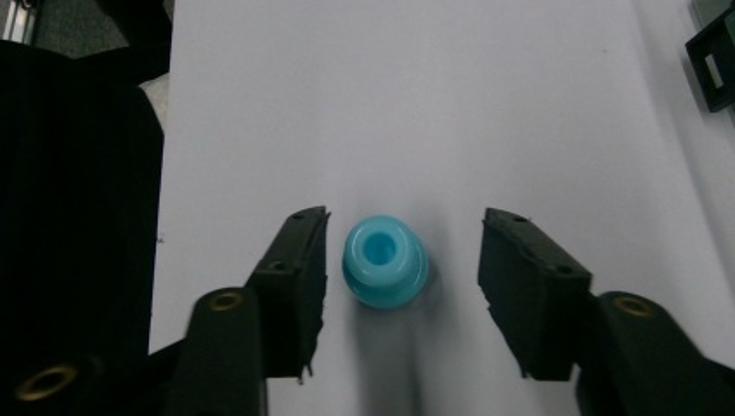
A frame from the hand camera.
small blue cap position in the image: <385, 260>
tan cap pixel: Not in this picture.
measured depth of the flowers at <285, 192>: Can't see any flowers.
